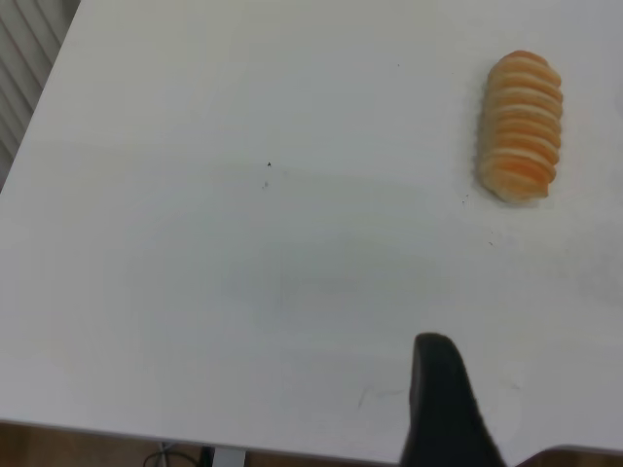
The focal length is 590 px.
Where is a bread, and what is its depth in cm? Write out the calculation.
Pixel: (520, 136)
Edges: (482, 123), (559, 130)
Size in the image = √((559 − 482)² + (130 − 123)²) = 77 px
Actual size ≈ 6.2 cm
Distance from the camera = focal length × actual size / size in the image = 590 × 6.2 / 77 = 47.5 cm
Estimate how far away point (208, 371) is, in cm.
42.4
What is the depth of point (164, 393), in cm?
41.6
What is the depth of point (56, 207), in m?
0.482
